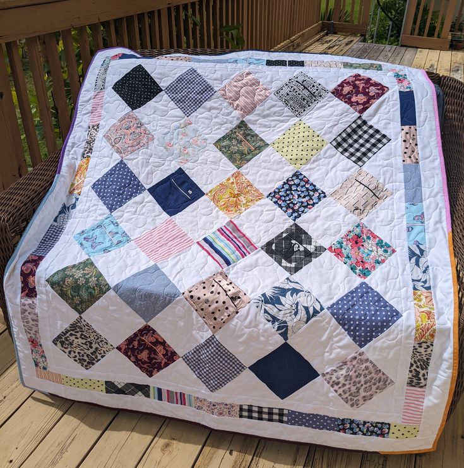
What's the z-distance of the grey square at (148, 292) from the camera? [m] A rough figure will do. 2.0 meters
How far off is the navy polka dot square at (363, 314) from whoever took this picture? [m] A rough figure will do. 1.9 meters
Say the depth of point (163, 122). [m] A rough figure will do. 2.4 meters
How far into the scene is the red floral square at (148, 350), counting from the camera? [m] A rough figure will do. 2.0 meters
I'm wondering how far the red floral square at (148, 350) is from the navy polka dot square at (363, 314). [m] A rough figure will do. 0.6 meters
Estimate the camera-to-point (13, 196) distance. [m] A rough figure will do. 2.1 meters
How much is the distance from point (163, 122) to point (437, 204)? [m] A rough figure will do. 0.9 meters
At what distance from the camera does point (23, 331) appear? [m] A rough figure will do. 2.1 meters
